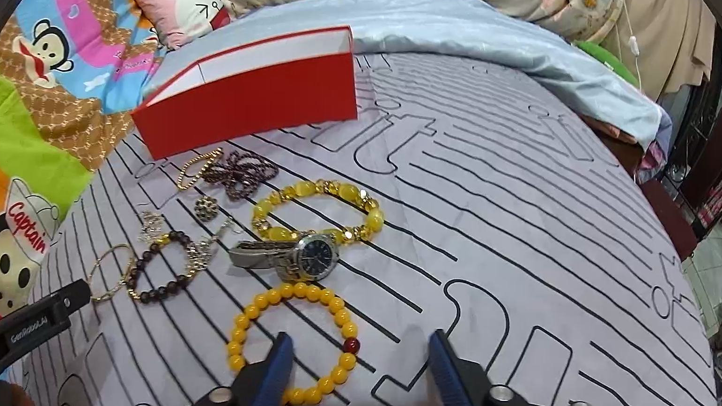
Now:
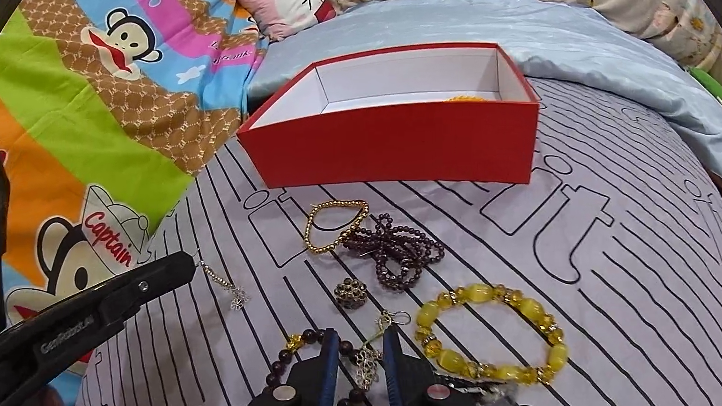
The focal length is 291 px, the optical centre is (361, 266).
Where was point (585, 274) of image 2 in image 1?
[402, 166]
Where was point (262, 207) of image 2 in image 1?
[149, 174]
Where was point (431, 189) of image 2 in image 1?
[276, 135]
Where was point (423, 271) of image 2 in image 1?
[262, 184]
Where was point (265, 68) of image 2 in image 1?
[160, 72]
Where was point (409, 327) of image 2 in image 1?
[248, 222]
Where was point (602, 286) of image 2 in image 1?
[421, 172]
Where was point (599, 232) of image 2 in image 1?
[420, 140]
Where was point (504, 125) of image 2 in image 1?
[325, 73]
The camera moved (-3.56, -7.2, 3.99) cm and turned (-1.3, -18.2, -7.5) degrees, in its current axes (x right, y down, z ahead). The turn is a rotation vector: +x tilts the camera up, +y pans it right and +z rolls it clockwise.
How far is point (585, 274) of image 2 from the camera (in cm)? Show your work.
Match in image 1: (402, 166)
Lens distortion: too large to triangulate
Estimated depth ≈ 13.7 cm
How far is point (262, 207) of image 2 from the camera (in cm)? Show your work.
Match in image 1: (149, 174)
Lens distortion: too large to triangulate
Estimated depth ≈ 24.4 cm
